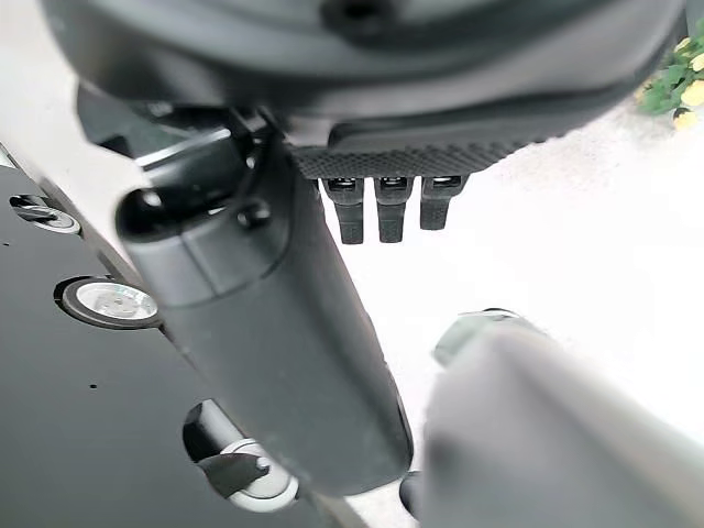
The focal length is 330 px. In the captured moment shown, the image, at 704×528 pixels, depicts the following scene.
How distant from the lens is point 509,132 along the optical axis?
0.07 metres

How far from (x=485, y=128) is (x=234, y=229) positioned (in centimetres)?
4.9

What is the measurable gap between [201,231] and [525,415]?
0.475ft

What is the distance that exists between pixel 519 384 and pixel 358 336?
110 millimetres

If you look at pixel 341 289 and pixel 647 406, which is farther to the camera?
pixel 647 406

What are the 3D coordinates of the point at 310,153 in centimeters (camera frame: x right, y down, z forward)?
(-0.8, -2.5, 6.8)

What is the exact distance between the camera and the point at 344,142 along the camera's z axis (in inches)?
2.44

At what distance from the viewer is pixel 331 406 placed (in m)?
0.07

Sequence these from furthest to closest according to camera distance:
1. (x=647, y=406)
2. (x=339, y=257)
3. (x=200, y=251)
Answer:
(x=647, y=406)
(x=339, y=257)
(x=200, y=251)

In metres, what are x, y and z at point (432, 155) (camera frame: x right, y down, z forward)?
(0.020, -0.028, 0.080)

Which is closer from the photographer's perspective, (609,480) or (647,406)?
(609,480)

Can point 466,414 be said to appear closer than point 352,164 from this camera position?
No

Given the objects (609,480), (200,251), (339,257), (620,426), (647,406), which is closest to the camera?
(200,251)

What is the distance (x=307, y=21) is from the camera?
39 millimetres

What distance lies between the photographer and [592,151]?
0.41 m

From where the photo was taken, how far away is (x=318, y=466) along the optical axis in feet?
0.24

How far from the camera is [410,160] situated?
0.08m

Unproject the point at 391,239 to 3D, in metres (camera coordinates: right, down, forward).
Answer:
(0.021, -0.018, 0.170)

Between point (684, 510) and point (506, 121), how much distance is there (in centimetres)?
11.5

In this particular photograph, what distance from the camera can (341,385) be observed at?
0.07 m

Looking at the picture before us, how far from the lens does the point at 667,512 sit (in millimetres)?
84

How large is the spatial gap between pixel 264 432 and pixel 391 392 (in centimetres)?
3.1
